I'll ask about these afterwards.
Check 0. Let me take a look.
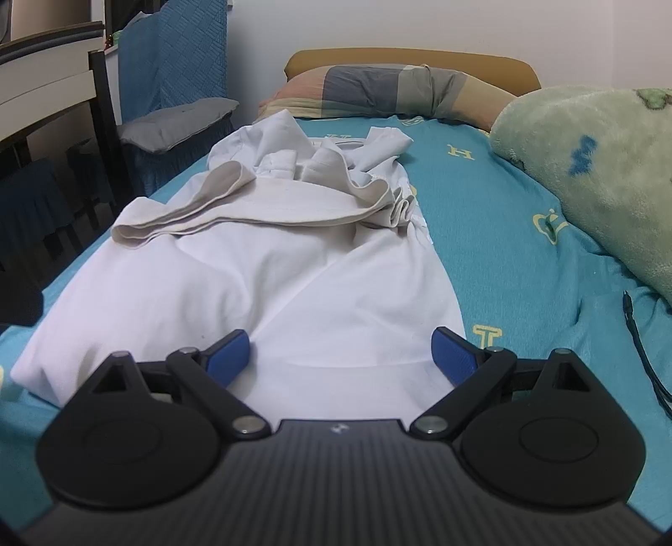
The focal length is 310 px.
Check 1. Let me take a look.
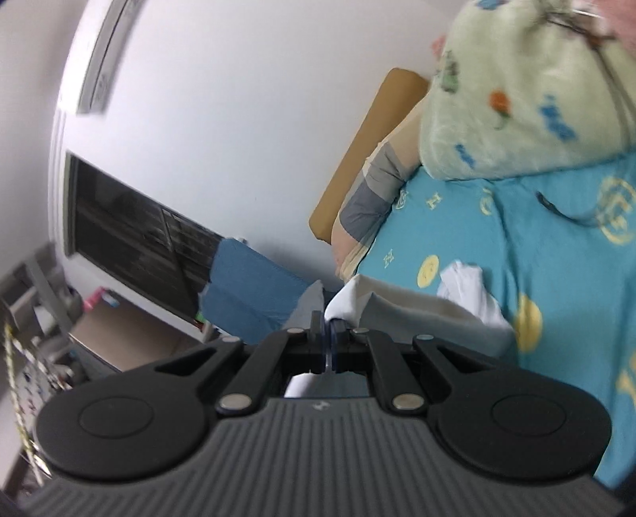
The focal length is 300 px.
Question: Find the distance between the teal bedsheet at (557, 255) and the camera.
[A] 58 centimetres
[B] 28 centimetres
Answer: B

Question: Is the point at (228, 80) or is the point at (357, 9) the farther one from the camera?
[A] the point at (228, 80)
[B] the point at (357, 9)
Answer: A

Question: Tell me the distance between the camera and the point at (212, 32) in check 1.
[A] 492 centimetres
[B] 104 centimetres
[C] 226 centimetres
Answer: B

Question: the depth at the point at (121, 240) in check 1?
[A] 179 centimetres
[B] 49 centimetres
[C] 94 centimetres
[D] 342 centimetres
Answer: A

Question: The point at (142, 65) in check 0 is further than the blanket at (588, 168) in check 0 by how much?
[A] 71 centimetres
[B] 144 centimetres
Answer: A

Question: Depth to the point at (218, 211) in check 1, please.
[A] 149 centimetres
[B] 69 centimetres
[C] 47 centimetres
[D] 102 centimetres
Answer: A

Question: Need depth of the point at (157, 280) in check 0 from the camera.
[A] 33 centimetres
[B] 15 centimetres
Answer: B

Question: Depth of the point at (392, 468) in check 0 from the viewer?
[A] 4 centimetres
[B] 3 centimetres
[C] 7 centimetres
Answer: A

